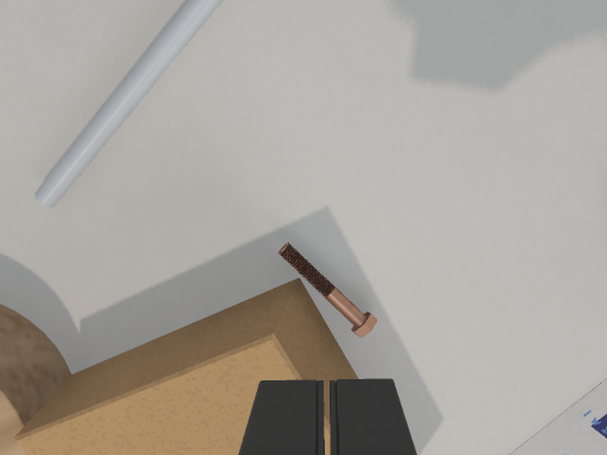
The real-world distance between the bolt at column 330, row 292 and the box at column 178, row 409 is approximately 0.04 metres.
The box at column 178, row 409 lies at roughly 0.14 metres from the camera.
Measured point to point, the spot at column 551, row 271 and the spot at column 5, row 223 are 0.14 metres apart.
Between the spot at column 454, row 185 and the spot at column 5, row 223, the one more in the foreground is the spot at column 454, row 185.
The direct distance between the spot at column 419, row 53 and the spot at column 454, row 185 works out to 0.03 metres.
Relative to the camera, the spot at column 551, row 271 sits at a depth of 0.14 metres.
